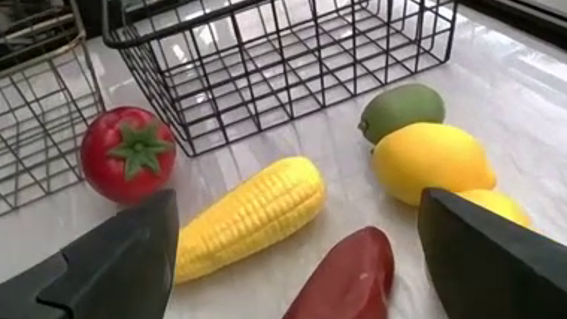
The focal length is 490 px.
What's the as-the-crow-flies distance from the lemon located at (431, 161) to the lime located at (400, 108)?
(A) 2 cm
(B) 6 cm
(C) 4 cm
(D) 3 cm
B

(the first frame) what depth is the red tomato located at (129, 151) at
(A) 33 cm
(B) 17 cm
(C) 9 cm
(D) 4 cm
A

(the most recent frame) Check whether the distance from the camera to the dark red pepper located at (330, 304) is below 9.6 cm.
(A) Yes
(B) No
B

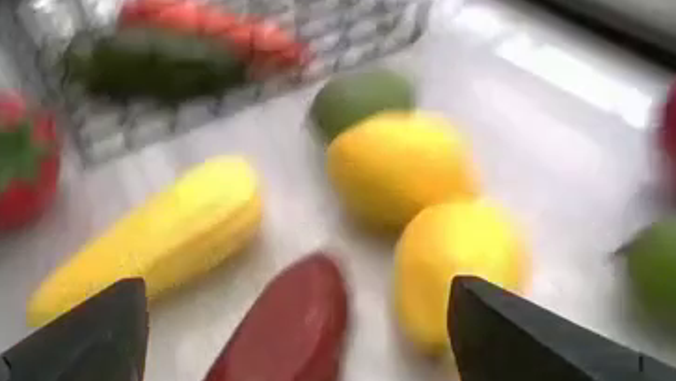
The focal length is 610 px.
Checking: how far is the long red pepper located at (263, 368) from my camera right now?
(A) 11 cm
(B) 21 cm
B

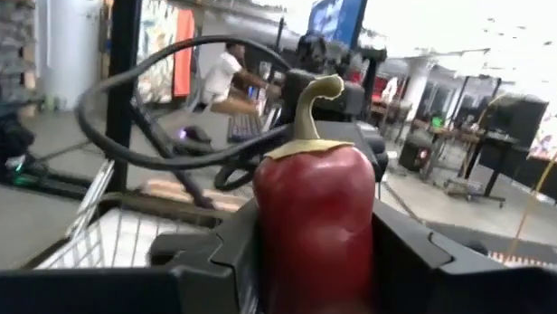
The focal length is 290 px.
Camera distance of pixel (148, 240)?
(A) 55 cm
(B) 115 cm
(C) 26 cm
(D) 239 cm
A

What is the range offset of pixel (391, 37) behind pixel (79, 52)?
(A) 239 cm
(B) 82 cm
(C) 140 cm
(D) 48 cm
B

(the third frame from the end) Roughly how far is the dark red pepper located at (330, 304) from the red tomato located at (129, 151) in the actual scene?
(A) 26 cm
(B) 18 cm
B

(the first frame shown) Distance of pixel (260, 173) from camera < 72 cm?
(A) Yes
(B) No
A

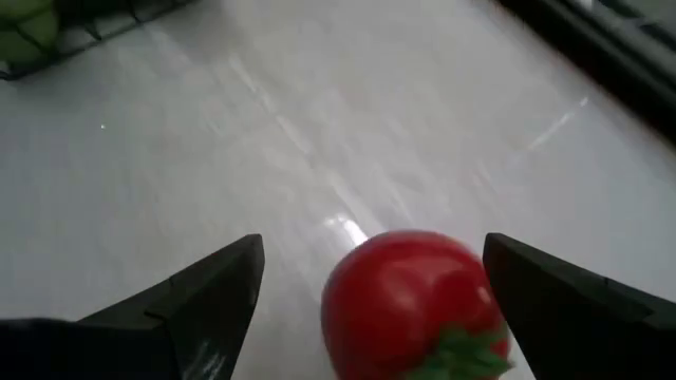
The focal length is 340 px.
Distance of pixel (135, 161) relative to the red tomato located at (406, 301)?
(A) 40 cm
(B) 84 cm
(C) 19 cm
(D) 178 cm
C

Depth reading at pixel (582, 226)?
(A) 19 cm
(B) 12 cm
A

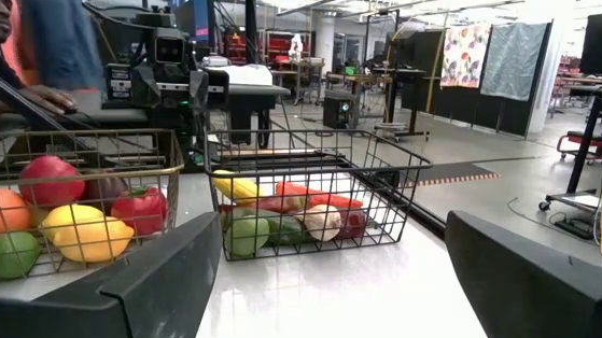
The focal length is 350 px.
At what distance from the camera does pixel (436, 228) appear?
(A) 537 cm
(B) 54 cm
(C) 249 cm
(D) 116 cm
B

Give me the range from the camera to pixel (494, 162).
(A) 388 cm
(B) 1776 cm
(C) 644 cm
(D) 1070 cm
A

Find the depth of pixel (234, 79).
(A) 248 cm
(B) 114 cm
B

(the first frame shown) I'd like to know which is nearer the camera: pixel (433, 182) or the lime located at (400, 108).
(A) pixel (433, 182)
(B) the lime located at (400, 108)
A

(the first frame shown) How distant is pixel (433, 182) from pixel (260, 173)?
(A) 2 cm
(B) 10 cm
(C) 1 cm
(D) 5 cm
B

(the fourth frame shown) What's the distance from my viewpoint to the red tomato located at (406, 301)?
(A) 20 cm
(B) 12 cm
B

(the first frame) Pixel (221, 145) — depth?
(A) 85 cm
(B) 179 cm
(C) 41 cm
C

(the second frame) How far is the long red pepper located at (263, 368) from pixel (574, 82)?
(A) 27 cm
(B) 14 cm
A

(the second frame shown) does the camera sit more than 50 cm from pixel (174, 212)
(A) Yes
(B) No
B

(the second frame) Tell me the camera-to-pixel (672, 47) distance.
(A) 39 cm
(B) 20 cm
A

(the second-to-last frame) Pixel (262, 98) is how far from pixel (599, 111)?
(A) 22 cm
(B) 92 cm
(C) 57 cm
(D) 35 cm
A

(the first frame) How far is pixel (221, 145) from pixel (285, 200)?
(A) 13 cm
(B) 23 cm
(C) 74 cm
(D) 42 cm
A

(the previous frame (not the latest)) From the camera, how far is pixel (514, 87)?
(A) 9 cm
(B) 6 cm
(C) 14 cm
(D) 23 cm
D

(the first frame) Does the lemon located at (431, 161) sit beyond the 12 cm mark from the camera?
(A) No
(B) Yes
B

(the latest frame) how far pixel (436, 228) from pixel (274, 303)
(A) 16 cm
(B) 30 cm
B

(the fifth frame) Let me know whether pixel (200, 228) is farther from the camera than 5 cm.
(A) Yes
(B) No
A

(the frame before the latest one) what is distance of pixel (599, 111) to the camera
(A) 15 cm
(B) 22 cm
B

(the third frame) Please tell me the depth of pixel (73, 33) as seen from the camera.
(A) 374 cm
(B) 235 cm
A

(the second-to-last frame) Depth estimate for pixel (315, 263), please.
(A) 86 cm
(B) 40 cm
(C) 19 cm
C

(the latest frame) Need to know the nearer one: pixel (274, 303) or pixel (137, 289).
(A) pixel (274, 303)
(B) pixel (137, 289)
B

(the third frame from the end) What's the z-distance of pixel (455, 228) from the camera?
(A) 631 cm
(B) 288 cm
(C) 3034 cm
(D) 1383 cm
B

